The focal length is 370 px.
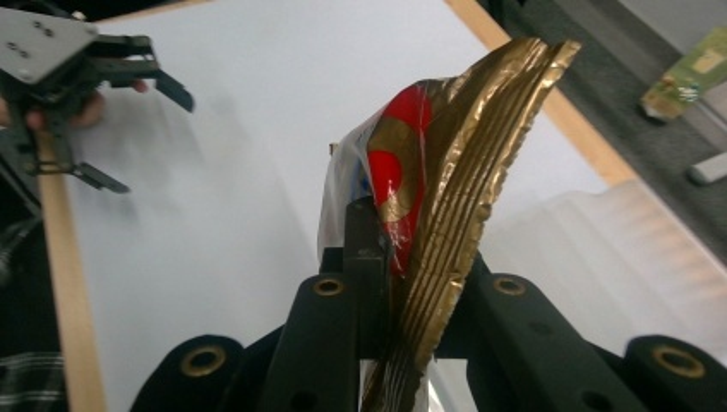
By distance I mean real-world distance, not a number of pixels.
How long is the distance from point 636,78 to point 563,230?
1.341 m

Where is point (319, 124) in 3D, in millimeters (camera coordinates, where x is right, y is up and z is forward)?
(-47, 89, 410)

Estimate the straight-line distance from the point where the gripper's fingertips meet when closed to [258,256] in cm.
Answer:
25.4

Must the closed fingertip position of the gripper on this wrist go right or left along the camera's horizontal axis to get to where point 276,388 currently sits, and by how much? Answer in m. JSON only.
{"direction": "left", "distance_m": 0.020}

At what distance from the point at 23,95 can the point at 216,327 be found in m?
0.228

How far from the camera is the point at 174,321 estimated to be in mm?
312

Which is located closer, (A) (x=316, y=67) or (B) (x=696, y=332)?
(B) (x=696, y=332)

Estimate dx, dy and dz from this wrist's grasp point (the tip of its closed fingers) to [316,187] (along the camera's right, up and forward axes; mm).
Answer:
(-56, 24, 263)

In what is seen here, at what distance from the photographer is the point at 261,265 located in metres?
0.337

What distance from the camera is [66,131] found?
292 mm

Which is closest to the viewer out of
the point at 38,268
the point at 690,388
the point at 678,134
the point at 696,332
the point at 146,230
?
the point at 690,388

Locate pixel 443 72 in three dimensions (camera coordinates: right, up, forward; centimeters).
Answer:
(9.8, 16.1, 45.2)

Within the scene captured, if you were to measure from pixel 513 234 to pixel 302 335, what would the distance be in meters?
0.331

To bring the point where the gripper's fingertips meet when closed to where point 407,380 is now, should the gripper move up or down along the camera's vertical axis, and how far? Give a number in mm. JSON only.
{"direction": "down", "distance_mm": 28}

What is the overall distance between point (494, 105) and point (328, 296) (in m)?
0.047

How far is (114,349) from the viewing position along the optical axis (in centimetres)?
30.1

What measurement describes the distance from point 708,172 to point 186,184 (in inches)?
55.63

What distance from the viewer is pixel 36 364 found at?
0.337m

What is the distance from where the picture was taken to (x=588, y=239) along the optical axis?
1.066 ft

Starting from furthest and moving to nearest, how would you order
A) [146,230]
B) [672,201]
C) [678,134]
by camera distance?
[678,134] > [672,201] > [146,230]

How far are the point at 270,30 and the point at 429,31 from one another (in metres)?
0.204

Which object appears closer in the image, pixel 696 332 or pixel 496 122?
pixel 496 122

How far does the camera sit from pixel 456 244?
6.7 centimetres

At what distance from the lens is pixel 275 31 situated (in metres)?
0.468

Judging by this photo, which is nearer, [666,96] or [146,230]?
[146,230]

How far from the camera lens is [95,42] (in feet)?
0.973

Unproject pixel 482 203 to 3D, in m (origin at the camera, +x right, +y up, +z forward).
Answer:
(0.021, 0.000, 0.065)
